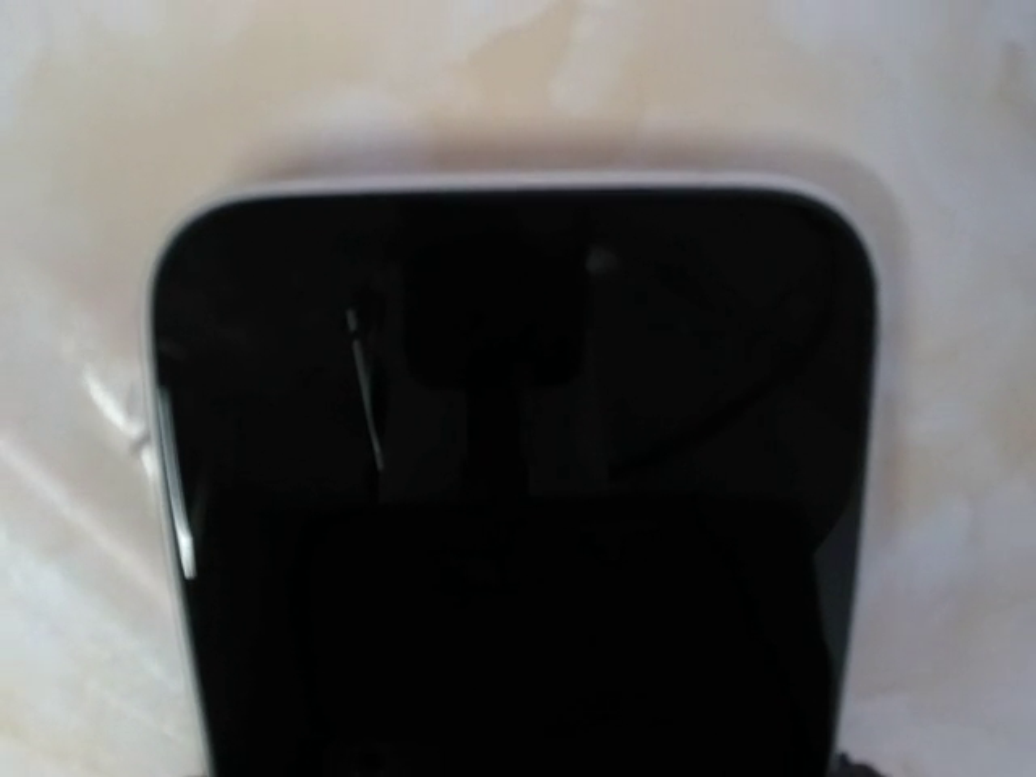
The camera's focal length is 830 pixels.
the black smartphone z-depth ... 7.8cm
